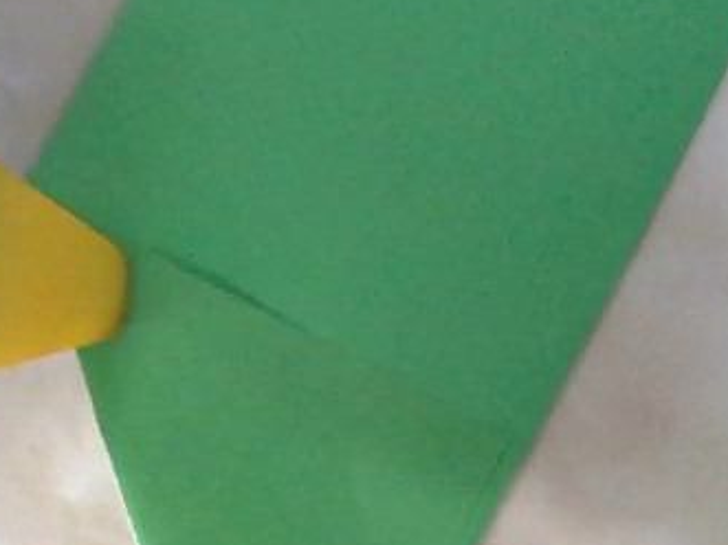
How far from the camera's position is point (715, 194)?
0.141 m

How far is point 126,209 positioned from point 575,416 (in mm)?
103

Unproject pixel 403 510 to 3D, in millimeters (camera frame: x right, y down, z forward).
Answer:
(7, 42, 153)

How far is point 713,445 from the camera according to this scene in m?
0.136

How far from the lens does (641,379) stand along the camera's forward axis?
14.1 centimetres

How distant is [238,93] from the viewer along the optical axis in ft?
0.590

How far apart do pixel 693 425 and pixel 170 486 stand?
98mm

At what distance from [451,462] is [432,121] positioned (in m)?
0.062

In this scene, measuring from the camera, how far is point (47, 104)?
20.3 cm

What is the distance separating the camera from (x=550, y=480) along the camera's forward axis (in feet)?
0.474

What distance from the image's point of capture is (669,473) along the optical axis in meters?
0.138

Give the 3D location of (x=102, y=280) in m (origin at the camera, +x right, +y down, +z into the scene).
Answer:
(-0.042, 0.001, 0.137)

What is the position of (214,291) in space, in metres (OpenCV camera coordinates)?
(-0.031, 0.004, 0.174)

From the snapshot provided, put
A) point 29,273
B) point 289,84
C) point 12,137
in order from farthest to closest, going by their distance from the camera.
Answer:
1. point 12,137
2. point 289,84
3. point 29,273

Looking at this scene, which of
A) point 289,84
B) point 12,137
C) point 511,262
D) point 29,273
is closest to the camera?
point 29,273

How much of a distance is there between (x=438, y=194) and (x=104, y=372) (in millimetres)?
81

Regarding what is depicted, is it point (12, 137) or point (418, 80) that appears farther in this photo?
point (12, 137)

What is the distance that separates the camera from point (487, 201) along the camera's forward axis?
15.5 cm

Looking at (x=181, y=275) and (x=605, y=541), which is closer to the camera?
(x=605, y=541)

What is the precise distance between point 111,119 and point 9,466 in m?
0.083

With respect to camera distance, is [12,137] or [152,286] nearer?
[152,286]

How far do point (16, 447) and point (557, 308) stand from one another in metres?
0.125

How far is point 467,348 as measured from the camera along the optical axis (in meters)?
0.153
